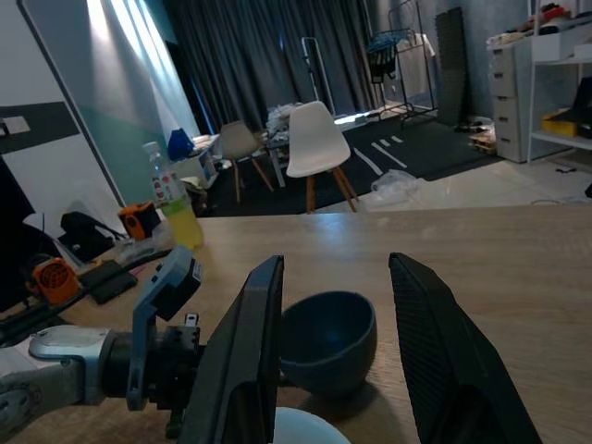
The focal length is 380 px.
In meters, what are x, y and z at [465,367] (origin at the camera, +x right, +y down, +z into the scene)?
(0.029, 0.027, 0.067)

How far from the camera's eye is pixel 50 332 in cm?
29.1

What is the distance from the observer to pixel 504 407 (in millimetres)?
62

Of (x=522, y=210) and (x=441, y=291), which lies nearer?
(x=441, y=291)

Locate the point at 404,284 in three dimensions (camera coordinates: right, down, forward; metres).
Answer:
(0.026, 0.017, 0.094)

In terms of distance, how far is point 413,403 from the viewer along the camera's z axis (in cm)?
8.6

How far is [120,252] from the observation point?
2.603 ft

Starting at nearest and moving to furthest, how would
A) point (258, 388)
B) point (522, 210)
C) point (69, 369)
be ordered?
point (258, 388) < point (69, 369) < point (522, 210)

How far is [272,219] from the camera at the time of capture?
28.51 inches

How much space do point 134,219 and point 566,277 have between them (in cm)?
76.0

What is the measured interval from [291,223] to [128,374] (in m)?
0.430

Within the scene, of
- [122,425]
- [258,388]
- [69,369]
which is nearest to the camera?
[258,388]

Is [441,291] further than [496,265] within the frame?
No

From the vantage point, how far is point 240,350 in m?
0.070

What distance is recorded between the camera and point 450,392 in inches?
2.63

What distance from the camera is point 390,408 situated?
0.291 meters

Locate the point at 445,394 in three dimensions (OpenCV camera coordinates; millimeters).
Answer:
(27, 32, 68)

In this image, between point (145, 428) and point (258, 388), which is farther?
point (145, 428)

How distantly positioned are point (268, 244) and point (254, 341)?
0.565 metres

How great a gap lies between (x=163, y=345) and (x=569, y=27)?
2231mm

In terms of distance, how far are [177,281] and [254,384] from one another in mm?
229

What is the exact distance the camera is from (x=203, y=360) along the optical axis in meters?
0.071

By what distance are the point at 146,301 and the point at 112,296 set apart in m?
0.415
